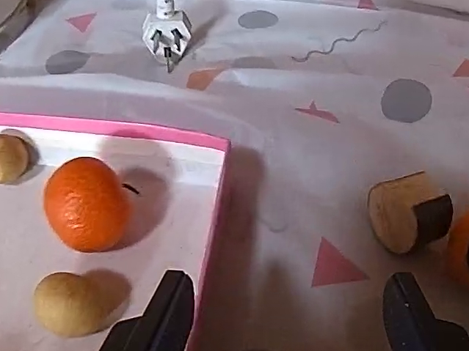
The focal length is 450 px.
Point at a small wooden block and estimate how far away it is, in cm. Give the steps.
Pixel: (412, 211)
Edge pixels: (398, 178), (423, 245)
Size in the image = sqrt((423 - 398)^2 + (245 - 178)^2) = 72 px
Real size ≈ 3.2 cm
Distance from the camera = focal length * real size / size in the image = 450 * 3.2 / 72 = 20.0 cm
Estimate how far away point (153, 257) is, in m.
0.182
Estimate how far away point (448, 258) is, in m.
0.186
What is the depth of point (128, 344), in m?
0.083
